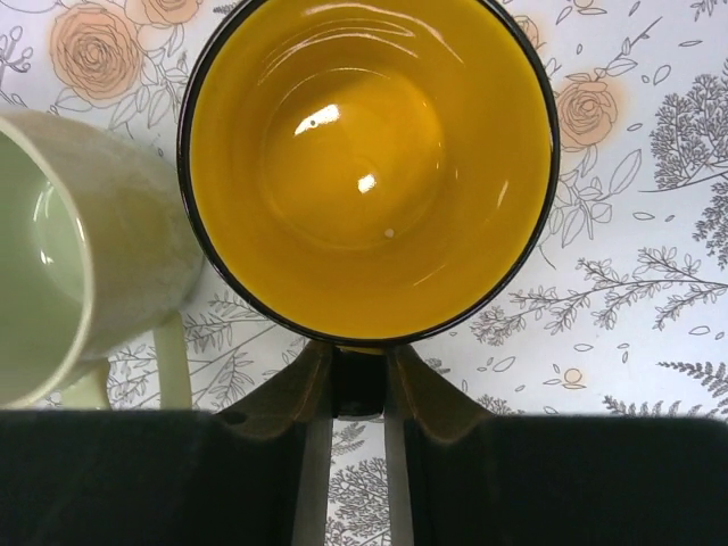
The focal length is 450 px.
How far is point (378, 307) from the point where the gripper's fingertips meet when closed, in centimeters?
2.9

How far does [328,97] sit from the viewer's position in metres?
0.146

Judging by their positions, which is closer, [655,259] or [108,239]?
[108,239]

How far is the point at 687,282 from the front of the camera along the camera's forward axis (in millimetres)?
194

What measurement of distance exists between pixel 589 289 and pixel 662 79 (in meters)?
0.090

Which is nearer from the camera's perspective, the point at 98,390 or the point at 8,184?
the point at 98,390

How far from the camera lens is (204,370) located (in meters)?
0.209

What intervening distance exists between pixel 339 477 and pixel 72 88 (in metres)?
0.212

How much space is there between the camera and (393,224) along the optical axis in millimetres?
156

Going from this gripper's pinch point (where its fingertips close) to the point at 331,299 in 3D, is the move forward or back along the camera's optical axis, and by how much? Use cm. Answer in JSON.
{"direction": "back", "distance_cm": 2.4}

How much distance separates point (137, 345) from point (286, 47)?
155mm

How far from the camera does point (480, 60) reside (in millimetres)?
112

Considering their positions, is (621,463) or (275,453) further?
(275,453)

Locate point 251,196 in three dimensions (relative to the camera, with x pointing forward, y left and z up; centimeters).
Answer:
(13.8, 3.5, 2.5)

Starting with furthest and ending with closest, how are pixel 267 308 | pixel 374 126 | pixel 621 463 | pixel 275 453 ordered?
pixel 374 126 > pixel 267 308 > pixel 275 453 > pixel 621 463

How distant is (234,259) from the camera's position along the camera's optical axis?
114 millimetres

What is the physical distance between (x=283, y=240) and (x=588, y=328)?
0.468 feet

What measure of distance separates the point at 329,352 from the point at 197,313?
105 mm

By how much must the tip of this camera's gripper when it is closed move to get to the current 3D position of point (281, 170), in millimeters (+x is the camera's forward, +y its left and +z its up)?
(1, 27, 56)

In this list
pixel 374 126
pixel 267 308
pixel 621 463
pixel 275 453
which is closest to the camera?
pixel 621 463

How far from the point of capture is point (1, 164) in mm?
159

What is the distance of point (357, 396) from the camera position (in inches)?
4.98

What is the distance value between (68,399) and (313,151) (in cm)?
10.8

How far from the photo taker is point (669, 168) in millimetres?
186

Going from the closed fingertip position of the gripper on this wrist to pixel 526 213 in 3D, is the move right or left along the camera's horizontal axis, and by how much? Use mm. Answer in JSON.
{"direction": "right", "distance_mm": 42}

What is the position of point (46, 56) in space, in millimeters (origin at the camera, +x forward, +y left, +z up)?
(186, 134, 93)

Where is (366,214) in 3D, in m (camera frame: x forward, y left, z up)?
(0.157, -0.001, 0.022)
